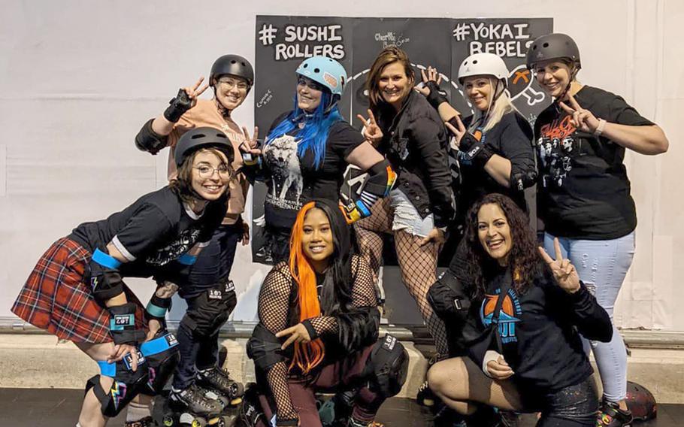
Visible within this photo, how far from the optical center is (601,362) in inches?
137

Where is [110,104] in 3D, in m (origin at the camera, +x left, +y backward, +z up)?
(1.46, -4.51, 0.69)

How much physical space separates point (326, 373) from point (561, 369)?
1070 millimetres

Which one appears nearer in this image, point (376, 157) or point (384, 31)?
point (376, 157)

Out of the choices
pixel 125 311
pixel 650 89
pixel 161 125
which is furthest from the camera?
pixel 650 89

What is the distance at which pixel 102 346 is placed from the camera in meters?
3.16

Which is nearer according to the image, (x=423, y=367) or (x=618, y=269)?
(x=618, y=269)

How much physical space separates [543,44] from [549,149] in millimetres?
514

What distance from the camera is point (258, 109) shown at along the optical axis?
4.52m

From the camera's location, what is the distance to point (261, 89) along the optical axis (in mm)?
4504

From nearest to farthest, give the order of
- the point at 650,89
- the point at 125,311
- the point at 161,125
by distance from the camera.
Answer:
the point at 125,311, the point at 161,125, the point at 650,89

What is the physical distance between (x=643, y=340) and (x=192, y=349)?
104 inches

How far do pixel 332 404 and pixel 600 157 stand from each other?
5.90ft

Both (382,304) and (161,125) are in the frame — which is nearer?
(161,125)

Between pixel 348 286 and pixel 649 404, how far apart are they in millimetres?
1798

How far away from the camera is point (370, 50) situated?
448cm

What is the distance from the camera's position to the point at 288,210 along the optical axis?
354 centimetres

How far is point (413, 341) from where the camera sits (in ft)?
14.6

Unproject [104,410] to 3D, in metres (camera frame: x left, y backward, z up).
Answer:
(1.03, -3.12, -0.86)

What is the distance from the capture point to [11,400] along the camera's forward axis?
13.5 ft

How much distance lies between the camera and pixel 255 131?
3633 millimetres

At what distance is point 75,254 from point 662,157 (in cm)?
336

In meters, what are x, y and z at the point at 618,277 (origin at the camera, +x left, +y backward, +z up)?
(-1.35, -3.48, -0.31)
